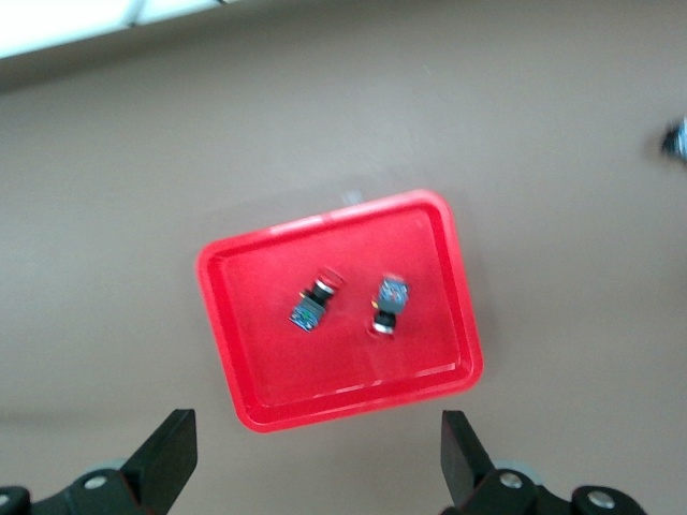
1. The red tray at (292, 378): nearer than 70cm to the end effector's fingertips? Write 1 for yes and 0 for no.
1
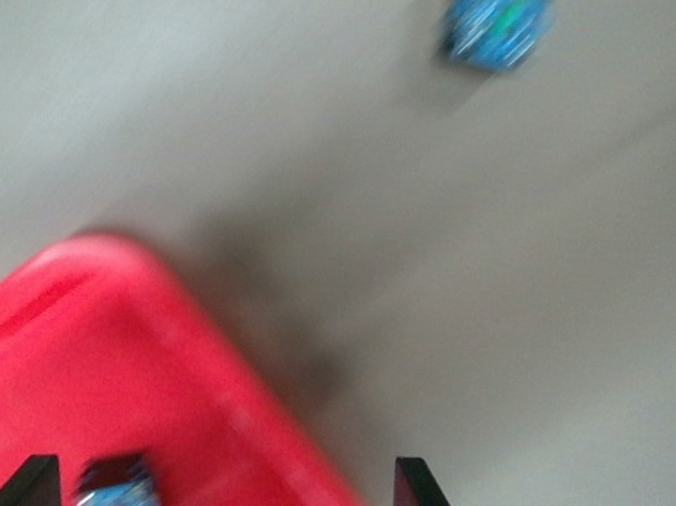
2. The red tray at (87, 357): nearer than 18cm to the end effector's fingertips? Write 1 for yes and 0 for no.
1
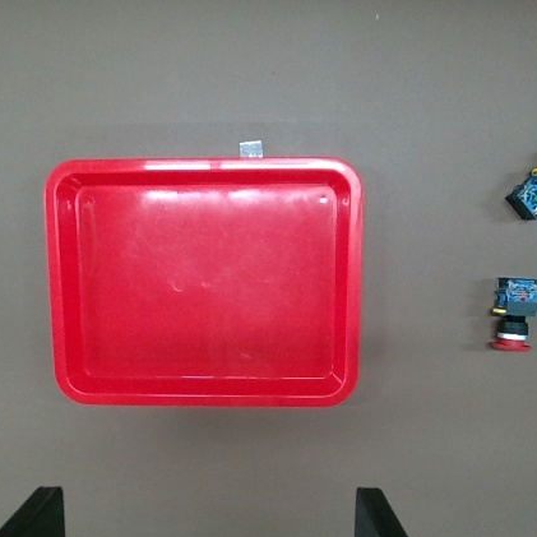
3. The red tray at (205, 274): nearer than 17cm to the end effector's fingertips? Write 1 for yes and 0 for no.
0
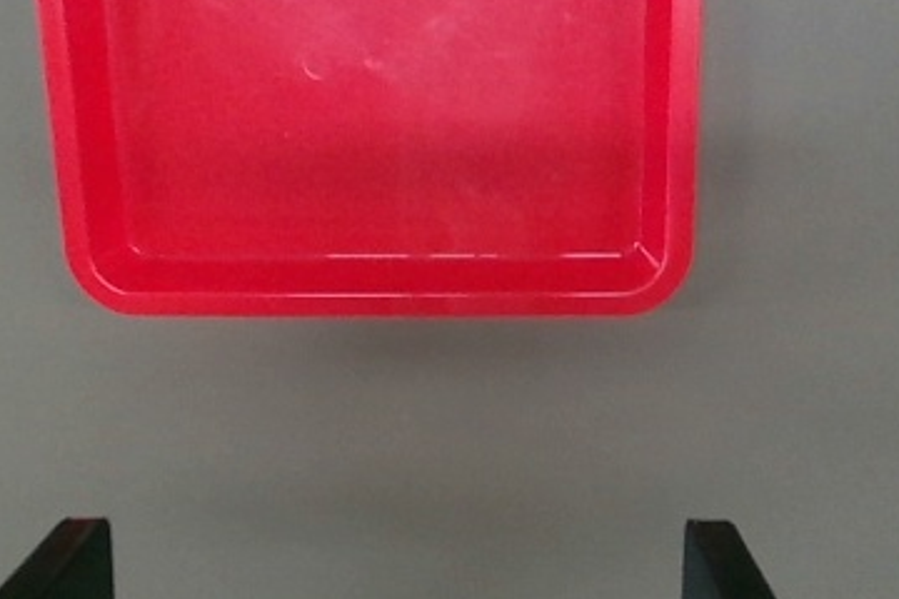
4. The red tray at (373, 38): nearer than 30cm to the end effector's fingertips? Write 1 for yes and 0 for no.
0
